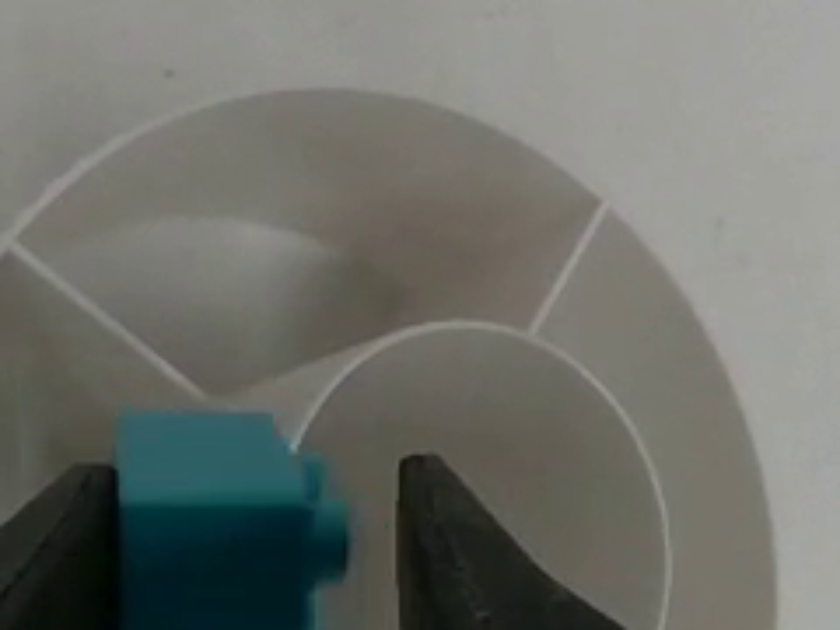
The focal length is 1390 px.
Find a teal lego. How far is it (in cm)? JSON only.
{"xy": [236, 523], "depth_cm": 13.0}
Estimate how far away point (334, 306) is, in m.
0.30
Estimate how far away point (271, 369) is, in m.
0.30
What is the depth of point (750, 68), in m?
0.39
